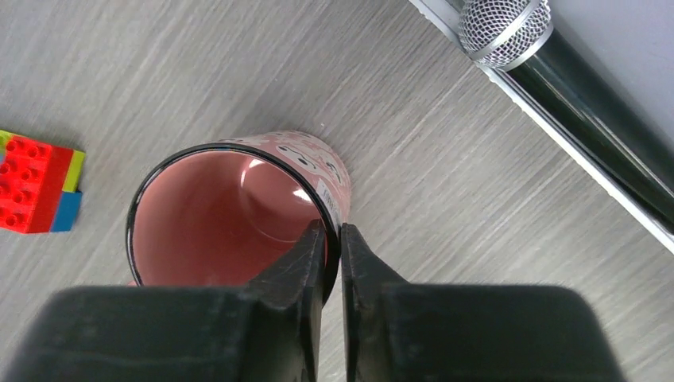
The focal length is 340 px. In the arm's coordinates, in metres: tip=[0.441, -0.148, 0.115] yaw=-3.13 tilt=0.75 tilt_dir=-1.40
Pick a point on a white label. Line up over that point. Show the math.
White label: at (323, 191)
Spot straight below the gripper: (354, 195)
Error right in the image ≈ -0.002 m
Error up in the image ≈ 0.019 m
Image right, in the arm's axes = (cos(yaw), sin(yaw)) = (cos(-3.13), sin(-3.13)) = (-1.000, -0.012)
Image up, in the arm's axes = (-sin(yaw), cos(yaw)) = (0.012, -1.000)
Move = error right × image right + error up × image up = -0.002 × (-1.000, -0.012) + 0.019 × (0.012, -1.000) = (0.002, -0.019) m
New position = tip + move = (0.441, -0.148) + (0.002, -0.019) = (0.443, -0.167) m
Distance to move = √(0.002² + (-0.019)²) = 0.019 m
Lined up before moving (within 0.02 m)? 0.019 < 0.02, so yes
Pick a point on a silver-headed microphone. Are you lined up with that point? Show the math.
Silver-headed microphone: at (506, 27)
Spot straight below the gripper: (354, 195)
Error right in the image ≈ 0.089 m
Error up in the image ≈ 0.104 m
Image right, in the arm's axes = (cos(yaw), sin(yaw)) = (cos(-3.13), sin(-3.13)) = (-1.000, -0.012)
Image up, in the arm's axes = (-sin(yaw), cos(yaw)) = (0.012, -1.000)
Move = error right × image right + error up × image up = 0.089 × (-1.000, -0.012) + 0.104 × (0.012, -1.000) = (-0.088, -0.105) m
New position = tip + move = (0.441, -0.148) + (-0.088, -0.105) = (0.353, -0.253) m
Distance to move = √((-0.088)² + (-0.105)²) = 0.137 m
Lined up (within 0.02 m)? 0.137 ≥ 0.02, so no
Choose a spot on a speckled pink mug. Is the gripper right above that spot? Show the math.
Speckled pink mug: at (230, 199)
Spot straight below the gripper: (354, 195)
Error right in the image ≈ -0.065 m
Error up in the image ≈ 0.006 m
Image right, in the arm's axes = (cos(yaw), sin(yaw)) = (cos(-3.13), sin(-3.13)) = (-1.000, -0.012)
Image up, in the arm's axes = (-sin(yaw), cos(yaw)) = (0.012, -1.000)
Move = error right × image right + error up × image up = -0.065 × (-1.000, -0.012) + 0.006 × (0.012, -1.000) = (0.065, -0.005) m
New position = tip + move = (0.441, -0.148) + (0.065, -0.005) = (0.506, -0.153) m
Distance to move = √(0.065² + (-0.005)²) = 0.065 m
Lined up (within 0.02 m)? 0.065 ≥ 0.02, so no
